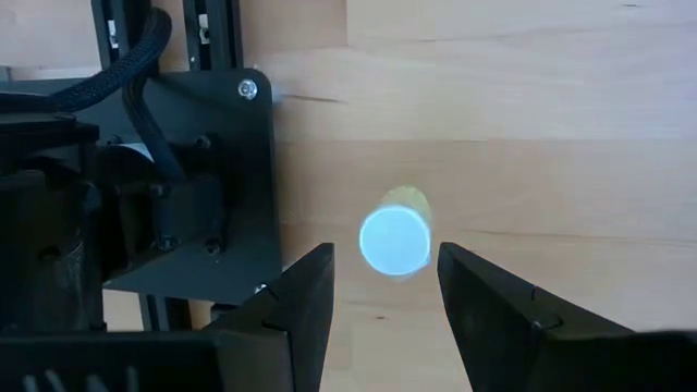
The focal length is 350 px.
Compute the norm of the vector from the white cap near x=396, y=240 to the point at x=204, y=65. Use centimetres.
approx 13.9 centimetres
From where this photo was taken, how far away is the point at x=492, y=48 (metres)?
Depth: 0.168 metres.
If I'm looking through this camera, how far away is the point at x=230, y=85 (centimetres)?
I'd estimate 17.7 centimetres.
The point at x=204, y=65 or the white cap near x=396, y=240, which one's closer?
The white cap near x=396, y=240 is closest.
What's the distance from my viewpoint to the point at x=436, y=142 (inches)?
Somewhere near 7.2 inches.
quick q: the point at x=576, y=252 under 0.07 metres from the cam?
No
